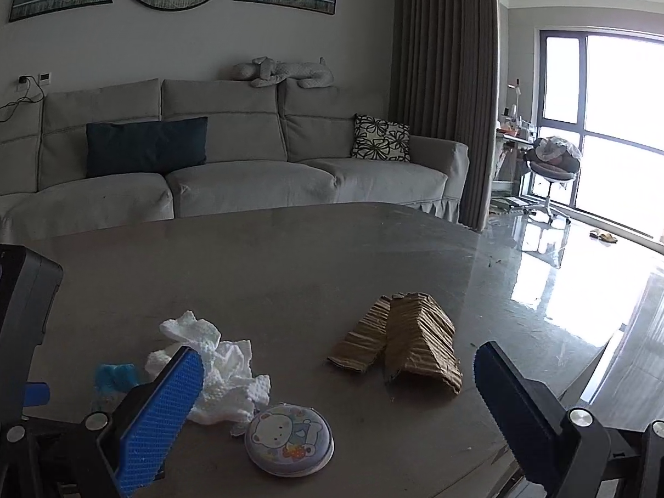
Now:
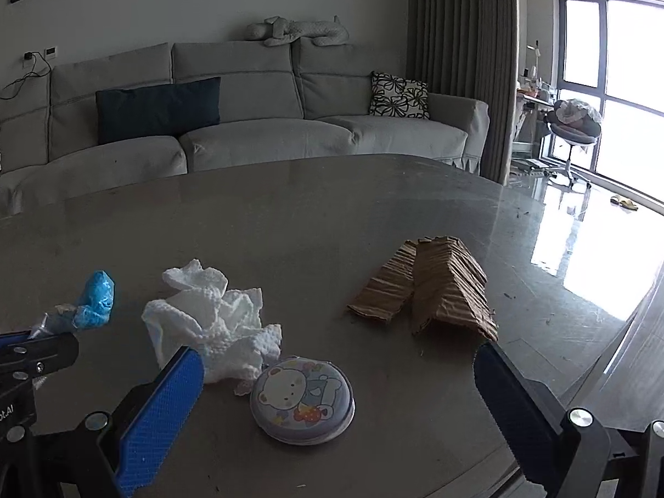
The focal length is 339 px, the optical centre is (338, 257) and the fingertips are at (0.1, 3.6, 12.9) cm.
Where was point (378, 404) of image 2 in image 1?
[354, 444]
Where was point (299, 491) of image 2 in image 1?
out of view
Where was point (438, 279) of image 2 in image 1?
[408, 334]
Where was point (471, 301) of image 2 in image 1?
[437, 354]
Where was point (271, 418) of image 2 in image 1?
[263, 455]
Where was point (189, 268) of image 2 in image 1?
[183, 319]
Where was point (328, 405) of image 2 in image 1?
[311, 444]
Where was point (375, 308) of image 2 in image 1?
[352, 360]
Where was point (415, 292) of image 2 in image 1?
[387, 345]
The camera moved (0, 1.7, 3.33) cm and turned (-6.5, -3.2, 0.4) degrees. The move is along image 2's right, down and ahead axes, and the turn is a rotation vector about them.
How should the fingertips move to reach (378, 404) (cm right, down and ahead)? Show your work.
Match in image 1: (354, 444)
Lens distortion: too large to triangulate
Estimated depth ≈ 18.3 cm
Right of the camera ≈ 2.3 cm
Down from the camera ≈ 8.6 cm
From the fingertips = (right, down, depth) - fingertips = (2.3, 8.6, 18.3) - (0.1, 3.6, 12.9) = (2.2, 5.0, 5.4) cm
Would closing now pinch that exact spot? no
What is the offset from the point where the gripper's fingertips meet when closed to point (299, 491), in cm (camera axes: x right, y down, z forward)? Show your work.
Match in image 1: out of view, so can't triangulate
Estimated depth ≈ 13.2 cm
Right of the camera ≈ -1.9 cm
Down from the camera ≈ 11.2 cm
From the fingertips = (right, down, depth) - fingertips = (-1.9, 11.2, 13.2) - (0.1, 3.6, 12.9) = (-2.0, 7.6, 0.3) cm
Would closing now pinch that exact spot? no
